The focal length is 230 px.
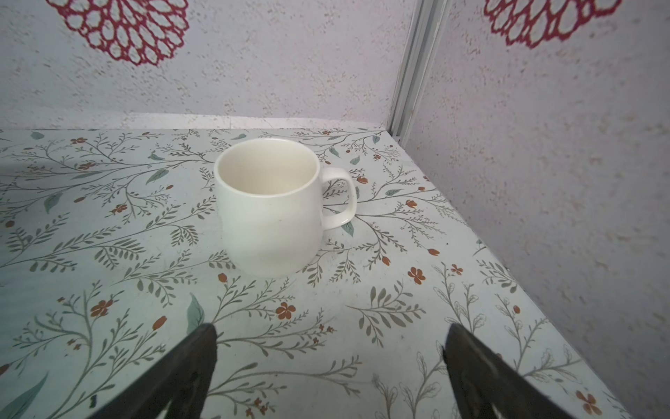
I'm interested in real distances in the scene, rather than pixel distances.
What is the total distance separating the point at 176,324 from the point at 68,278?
0.104m

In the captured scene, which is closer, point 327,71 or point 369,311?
point 369,311

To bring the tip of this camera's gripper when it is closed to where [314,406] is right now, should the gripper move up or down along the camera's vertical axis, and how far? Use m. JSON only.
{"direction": "down", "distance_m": 0.070}

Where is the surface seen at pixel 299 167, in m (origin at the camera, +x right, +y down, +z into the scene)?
(-0.030, -0.031, 0.214)

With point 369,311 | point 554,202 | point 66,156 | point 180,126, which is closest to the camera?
point 369,311

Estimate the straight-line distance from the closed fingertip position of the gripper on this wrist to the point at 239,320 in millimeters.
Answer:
118

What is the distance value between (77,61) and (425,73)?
0.564 m

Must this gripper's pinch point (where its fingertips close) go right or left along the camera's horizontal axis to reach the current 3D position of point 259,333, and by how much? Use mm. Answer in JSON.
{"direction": "left", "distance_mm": 54}

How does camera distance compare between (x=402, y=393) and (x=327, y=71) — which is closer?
(x=402, y=393)

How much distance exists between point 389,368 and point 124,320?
19.8 cm

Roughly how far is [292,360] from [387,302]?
0.292 ft

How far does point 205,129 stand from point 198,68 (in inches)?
3.65

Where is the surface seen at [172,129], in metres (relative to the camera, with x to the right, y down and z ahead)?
(-0.263, -0.114, 0.384)

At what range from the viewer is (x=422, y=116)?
0.463m

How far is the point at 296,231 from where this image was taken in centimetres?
18.3

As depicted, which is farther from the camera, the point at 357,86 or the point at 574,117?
the point at 357,86

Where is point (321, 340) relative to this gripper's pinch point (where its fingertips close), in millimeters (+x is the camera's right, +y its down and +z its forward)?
(-8, 46, 83)

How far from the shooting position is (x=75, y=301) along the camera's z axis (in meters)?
0.179

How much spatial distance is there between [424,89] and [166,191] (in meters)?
0.455

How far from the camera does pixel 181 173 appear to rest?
305 mm

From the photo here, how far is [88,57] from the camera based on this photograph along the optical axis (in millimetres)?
348

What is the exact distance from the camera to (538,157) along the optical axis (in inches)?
10.50

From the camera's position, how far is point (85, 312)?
17.4cm

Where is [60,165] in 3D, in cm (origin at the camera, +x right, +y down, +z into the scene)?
(-33.8, -4.4, 29.1)

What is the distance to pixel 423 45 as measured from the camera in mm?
420

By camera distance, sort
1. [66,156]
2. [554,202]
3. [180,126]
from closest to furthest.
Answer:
[554,202], [66,156], [180,126]

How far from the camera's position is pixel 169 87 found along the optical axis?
394 mm
